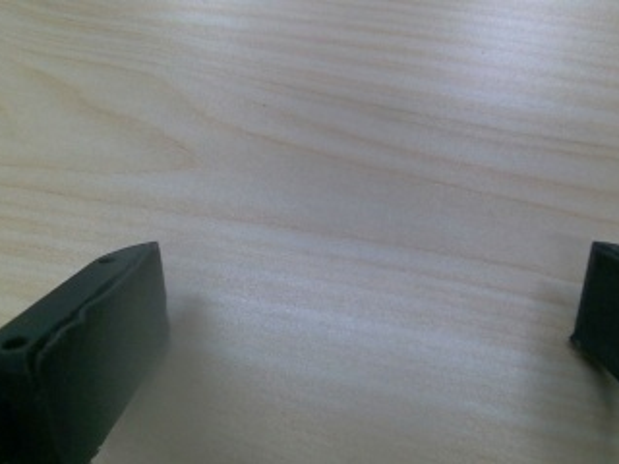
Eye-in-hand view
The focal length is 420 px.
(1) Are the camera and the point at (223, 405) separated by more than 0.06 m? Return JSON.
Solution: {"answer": true}
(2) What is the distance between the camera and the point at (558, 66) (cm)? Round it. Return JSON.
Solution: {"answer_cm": 13}
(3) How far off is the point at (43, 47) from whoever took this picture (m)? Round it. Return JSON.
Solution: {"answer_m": 0.15}
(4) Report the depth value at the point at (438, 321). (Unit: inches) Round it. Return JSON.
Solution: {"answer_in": 4}
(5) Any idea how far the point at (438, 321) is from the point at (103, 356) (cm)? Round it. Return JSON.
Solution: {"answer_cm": 7}
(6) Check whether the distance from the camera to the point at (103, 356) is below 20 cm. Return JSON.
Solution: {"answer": true}
